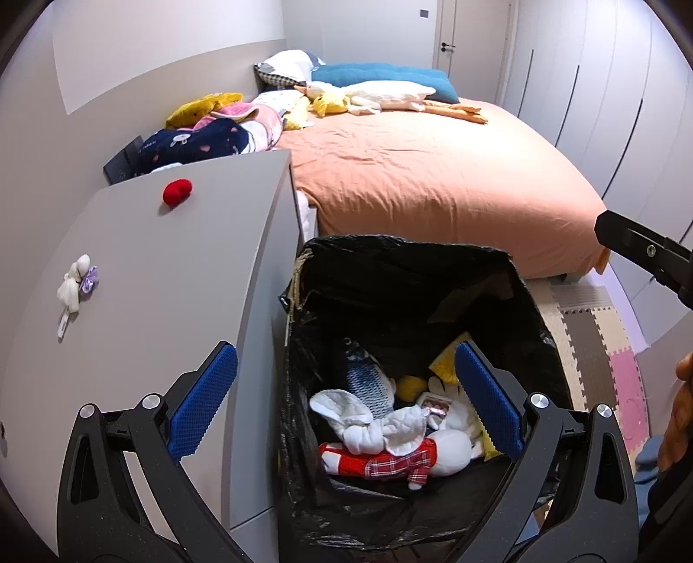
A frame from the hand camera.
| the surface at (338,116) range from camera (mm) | 1248 |
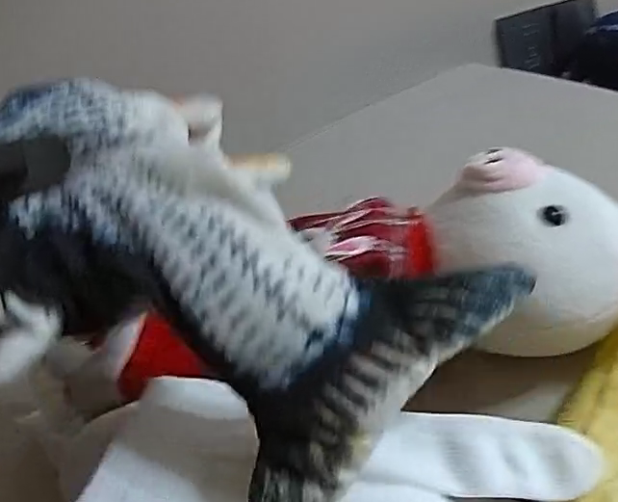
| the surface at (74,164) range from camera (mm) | 165 |
